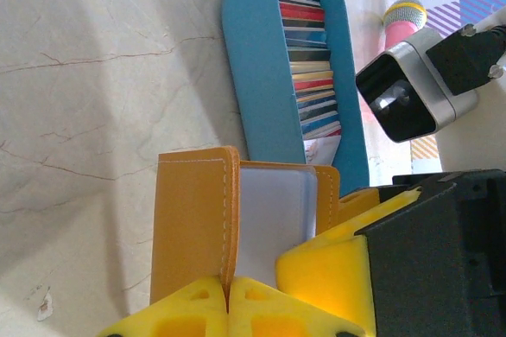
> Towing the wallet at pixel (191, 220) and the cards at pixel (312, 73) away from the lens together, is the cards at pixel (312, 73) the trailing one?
no
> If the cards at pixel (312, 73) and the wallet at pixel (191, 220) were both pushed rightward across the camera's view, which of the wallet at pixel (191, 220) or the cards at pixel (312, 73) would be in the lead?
the cards
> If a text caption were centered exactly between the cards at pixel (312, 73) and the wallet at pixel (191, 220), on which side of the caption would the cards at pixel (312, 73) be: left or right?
right
